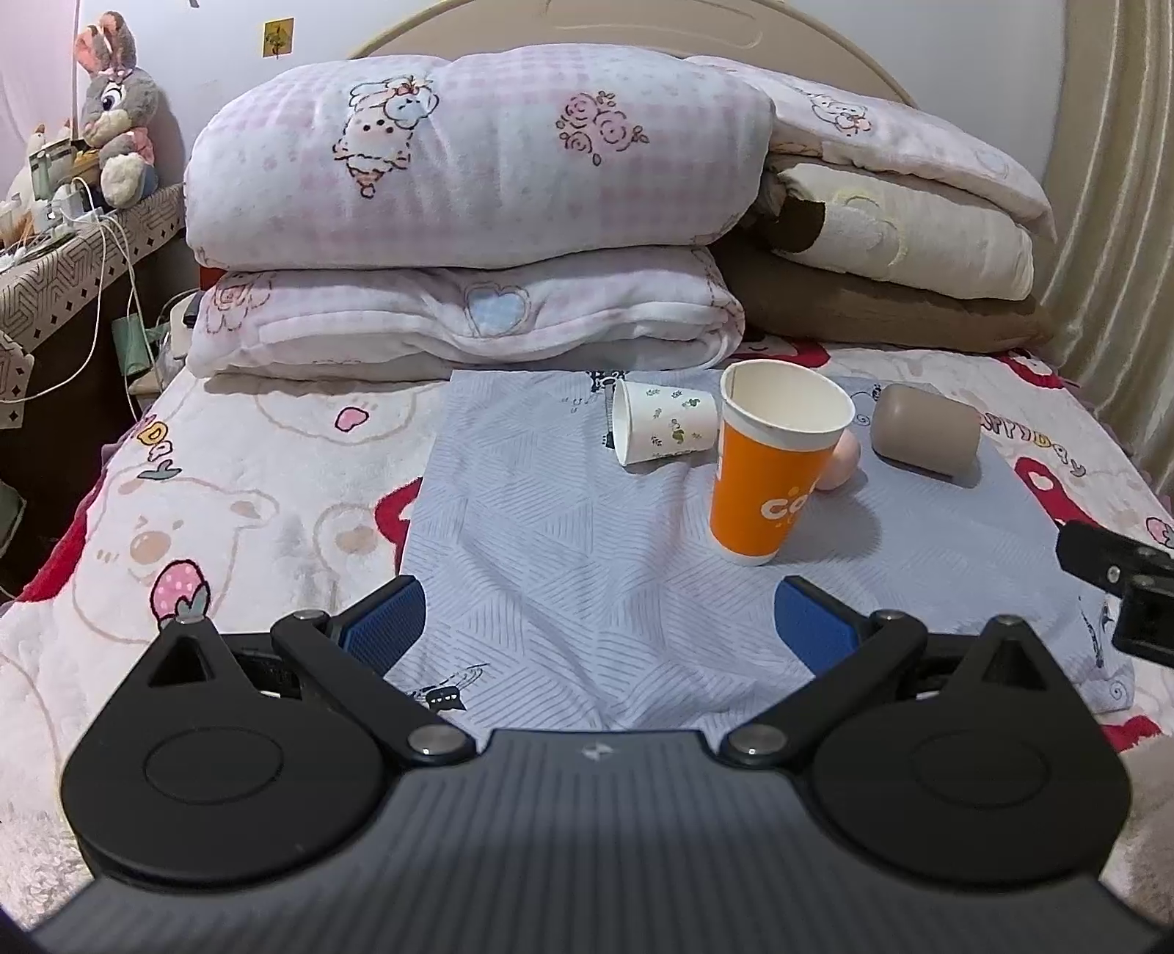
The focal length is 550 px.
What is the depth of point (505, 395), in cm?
54.5
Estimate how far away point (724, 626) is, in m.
0.350
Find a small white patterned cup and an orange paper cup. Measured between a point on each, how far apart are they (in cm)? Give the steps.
Small white patterned cup: at (660, 430), depth ≈ 44.3 cm
Orange paper cup: at (770, 470), depth ≈ 32.6 cm
Offset across the image ≈ 6.2 cm
Depth offset = 44.3 - 32.6 = 11.7 cm
Straight-line distance = sqrt(offset across the image^2 + depth offset^2) = sqrt(6.2^2 + 11.7^2) = 13.2 cm
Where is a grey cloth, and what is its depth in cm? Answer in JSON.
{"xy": [558, 558], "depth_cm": 39.1}
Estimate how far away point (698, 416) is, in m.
0.449
